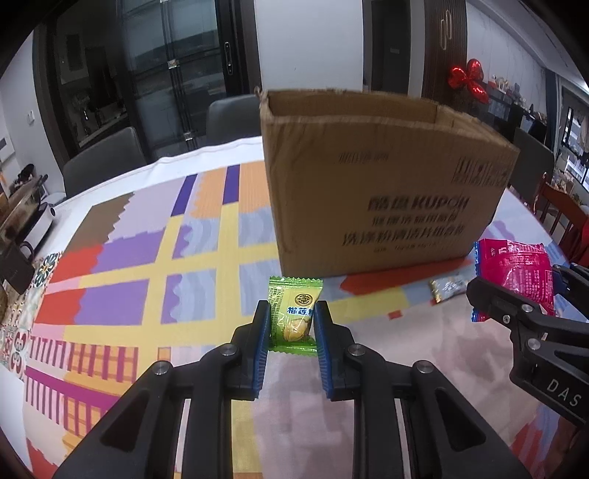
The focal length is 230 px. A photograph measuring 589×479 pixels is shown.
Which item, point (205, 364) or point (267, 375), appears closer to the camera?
point (205, 364)

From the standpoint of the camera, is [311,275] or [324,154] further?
[311,275]

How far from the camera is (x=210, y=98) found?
1086 mm

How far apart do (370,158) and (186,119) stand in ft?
4.830

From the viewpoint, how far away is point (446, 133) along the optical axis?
0.358ft

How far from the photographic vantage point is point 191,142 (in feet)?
4.129

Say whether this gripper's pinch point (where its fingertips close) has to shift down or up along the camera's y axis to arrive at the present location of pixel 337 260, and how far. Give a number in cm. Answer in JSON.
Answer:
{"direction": "up", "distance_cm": 2.6}

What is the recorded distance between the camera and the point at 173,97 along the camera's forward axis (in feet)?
3.303

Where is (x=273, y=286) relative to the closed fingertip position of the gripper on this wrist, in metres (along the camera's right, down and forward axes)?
(-0.011, -0.014, 0.001)

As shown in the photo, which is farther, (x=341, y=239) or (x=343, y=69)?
(x=343, y=69)

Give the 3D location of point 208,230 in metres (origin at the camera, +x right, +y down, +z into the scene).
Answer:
(-0.110, -0.027, 0.284)

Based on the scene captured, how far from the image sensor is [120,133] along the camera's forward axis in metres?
0.503

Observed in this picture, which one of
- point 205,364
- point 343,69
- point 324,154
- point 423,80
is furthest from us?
point 423,80

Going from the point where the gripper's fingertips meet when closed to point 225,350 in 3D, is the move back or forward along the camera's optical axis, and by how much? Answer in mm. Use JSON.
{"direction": "back", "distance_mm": 58}

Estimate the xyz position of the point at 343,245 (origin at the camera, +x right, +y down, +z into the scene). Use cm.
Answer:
(4.2, -0.4, 18.3)

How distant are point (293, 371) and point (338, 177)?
147mm

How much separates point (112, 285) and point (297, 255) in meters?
0.247

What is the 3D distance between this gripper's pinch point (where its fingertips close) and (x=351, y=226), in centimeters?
7.9

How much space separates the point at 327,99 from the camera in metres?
0.214

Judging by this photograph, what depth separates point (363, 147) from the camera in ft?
0.394

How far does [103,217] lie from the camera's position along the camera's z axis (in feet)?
1.130

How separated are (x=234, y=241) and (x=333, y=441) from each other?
0.764ft

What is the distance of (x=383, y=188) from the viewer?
143 mm

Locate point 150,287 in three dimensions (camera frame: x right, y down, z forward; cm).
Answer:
(-16.4, 4.2, 22.4)

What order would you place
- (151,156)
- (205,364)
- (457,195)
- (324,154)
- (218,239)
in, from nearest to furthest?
(205,364) < (324,154) < (457,195) < (218,239) < (151,156)

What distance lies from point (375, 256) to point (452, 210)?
0.085 meters

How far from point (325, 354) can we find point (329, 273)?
14.1cm
